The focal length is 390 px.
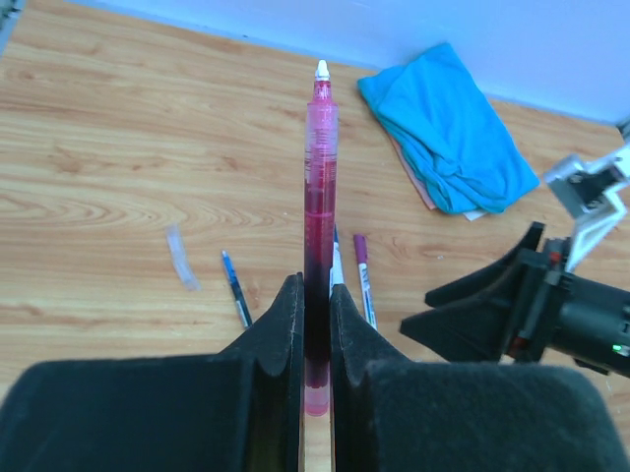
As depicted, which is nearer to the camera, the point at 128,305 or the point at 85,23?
the point at 128,305

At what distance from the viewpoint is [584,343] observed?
25.3cm

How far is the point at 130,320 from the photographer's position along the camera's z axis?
387 millimetres

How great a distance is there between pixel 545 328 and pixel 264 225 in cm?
32.3

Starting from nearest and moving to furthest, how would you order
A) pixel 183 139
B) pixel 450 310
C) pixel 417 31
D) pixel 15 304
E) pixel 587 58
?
pixel 450 310
pixel 15 304
pixel 183 139
pixel 417 31
pixel 587 58

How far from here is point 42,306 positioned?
369 mm

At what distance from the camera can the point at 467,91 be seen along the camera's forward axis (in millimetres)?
669

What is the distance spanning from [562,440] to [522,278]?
24.1 centimetres

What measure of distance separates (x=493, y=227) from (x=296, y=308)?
1.820ft

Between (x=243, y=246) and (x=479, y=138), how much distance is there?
0.438 meters

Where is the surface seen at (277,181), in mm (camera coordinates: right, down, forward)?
(-59, -77, 513)

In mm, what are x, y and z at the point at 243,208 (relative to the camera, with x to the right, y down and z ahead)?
(-96, -38, 480)

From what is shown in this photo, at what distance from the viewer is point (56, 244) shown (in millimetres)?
397

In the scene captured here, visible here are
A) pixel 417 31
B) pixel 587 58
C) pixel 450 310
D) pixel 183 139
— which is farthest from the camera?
pixel 587 58

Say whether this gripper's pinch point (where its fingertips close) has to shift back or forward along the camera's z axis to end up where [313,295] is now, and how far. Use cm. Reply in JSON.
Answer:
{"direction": "back", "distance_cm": 2.5}

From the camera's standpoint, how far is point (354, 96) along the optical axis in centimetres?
63.0

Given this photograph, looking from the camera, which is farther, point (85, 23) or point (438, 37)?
point (438, 37)

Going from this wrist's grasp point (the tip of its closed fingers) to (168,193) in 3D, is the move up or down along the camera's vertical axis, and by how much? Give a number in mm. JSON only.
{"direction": "up", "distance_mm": 74}

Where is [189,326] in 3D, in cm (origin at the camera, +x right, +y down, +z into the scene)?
(-13.8, 9.1, 40.1)

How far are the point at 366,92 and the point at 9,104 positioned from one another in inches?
18.78

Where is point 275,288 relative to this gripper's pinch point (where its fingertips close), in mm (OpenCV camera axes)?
(-52, 38, 297)

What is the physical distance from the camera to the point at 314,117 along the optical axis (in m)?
0.110

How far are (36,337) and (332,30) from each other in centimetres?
59.1

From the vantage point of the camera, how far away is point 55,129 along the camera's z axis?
0.453m

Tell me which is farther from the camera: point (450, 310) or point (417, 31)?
point (417, 31)

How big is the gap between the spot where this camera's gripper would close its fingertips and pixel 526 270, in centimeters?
15.8

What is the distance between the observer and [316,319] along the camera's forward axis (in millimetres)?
102
